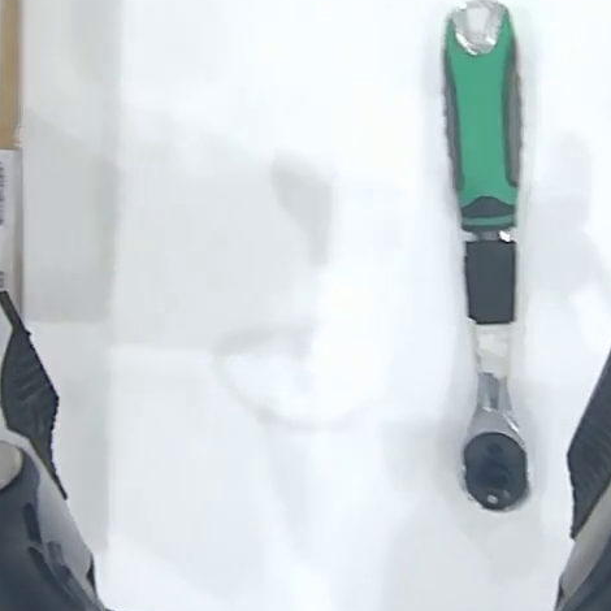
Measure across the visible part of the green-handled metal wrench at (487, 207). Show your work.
Real size ~ 19.5 cm
Opposite edges: (478, 0), (501, 510)
Size in the image = sqrt((501 - 478)**2 + (510 - 0)**2) = 511 px
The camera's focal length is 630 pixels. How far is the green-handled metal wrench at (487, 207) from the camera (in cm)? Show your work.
Distance from the camera = focal length * real size / size in the image = 630 * 19.5 / 511 = 24.0 cm
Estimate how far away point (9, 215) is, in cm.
31.7
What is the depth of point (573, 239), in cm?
24.7
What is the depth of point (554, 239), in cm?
24.9
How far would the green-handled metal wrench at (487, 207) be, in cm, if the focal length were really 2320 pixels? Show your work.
Distance from the camera = focal length * real size / size in the image = 2320 * 19.5 / 511 = 88.5 cm
